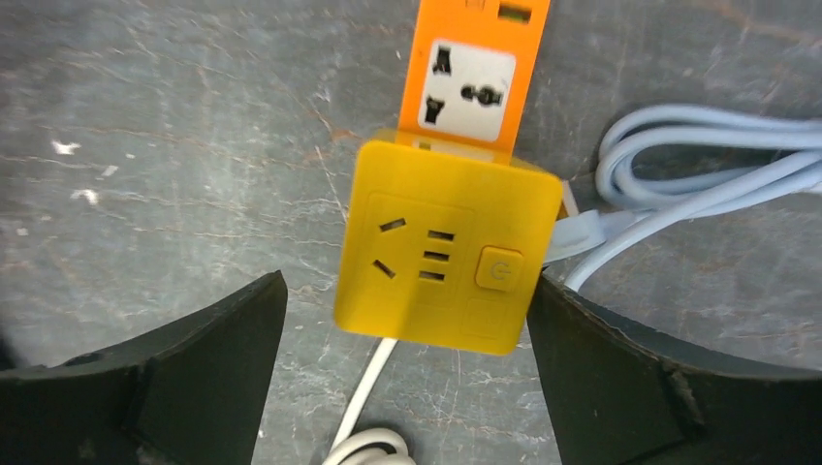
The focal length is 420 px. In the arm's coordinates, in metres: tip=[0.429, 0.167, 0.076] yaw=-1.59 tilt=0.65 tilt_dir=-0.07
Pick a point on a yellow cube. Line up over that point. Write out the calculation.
Yellow cube: at (440, 263)
Spot straight below the gripper: (404, 280)
Gap right in the image: about 0.010 m
Gap up in the image: about 0.014 m
Image right, in the arm's axes = (cos(yaw), sin(yaw)) = (cos(-1.59), sin(-1.59)) = (-0.019, -1.000)
Image up, in the arm's axes = (-sin(yaw), cos(yaw)) = (1.000, -0.019)
Move = gap right * image right + gap up * image up = 0.010 * (-0.019, -1.000) + 0.014 * (1.000, -0.019) = (0.014, -0.010) m
Target = tip + move = (0.429, 0.167) + (0.014, -0.010) = (0.443, 0.157) m
Length of the move = sqrt(0.014^2 + (-0.010)^2) = 0.017 m
Already lined up (within 0.02 m)? 0.017 < 0.02, so yes
